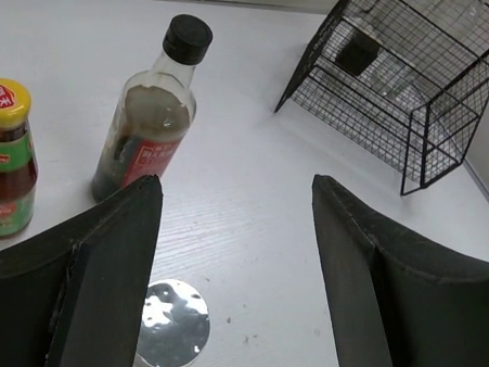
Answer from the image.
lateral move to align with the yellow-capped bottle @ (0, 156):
left: 16.9 cm
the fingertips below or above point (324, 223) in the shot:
above
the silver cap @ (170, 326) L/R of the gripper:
left
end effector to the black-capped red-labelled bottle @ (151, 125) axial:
13.8 cm
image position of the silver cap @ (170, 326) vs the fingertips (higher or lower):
lower
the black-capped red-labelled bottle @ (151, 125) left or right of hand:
left
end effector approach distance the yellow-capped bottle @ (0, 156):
9.3 cm
